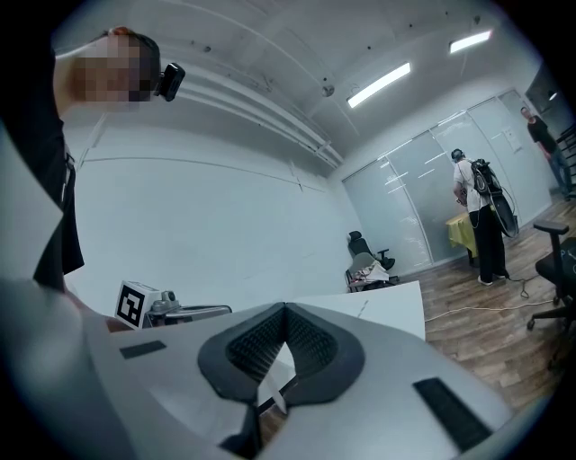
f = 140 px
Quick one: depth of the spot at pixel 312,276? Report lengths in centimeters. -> 145.3cm.
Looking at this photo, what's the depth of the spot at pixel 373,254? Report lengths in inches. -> 90.5in.
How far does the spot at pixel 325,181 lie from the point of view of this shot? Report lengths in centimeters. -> 274.8cm.
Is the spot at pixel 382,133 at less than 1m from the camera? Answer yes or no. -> No.
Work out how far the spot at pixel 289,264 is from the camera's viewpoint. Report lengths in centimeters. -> 129.1cm.
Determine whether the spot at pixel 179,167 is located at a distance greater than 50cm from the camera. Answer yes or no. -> Yes.
